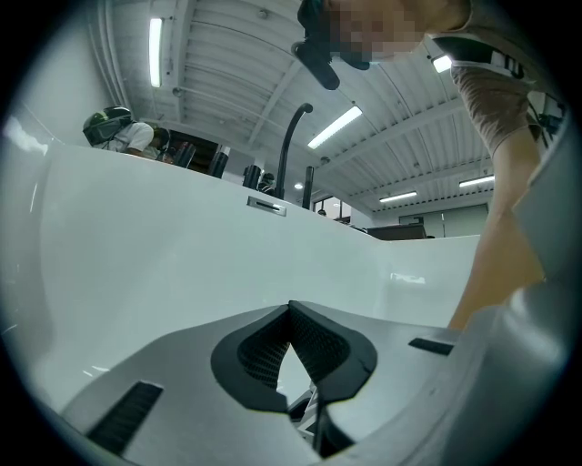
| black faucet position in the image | (x=284, y=157) |
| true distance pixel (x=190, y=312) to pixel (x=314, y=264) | 33 cm |
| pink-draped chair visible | no |
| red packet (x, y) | not in frame |
